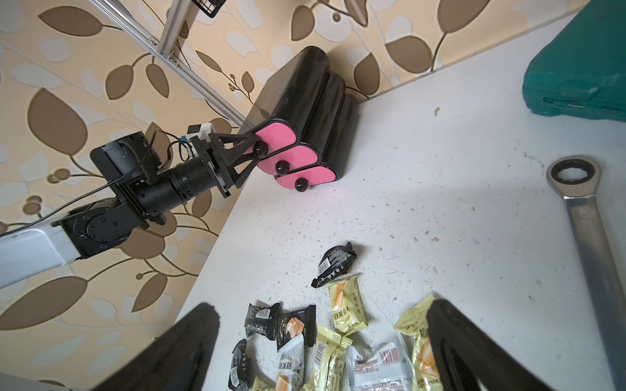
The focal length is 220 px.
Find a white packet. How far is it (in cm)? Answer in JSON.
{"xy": [290, 375], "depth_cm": 29.4}
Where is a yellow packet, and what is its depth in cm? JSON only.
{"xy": [346, 303], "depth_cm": 29.8}
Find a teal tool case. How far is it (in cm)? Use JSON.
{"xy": [574, 78], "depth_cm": 21.4}
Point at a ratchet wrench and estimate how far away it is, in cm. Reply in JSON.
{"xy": [577, 192], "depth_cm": 21.0}
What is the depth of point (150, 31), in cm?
66.6
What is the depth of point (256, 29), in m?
0.532
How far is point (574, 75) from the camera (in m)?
0.215
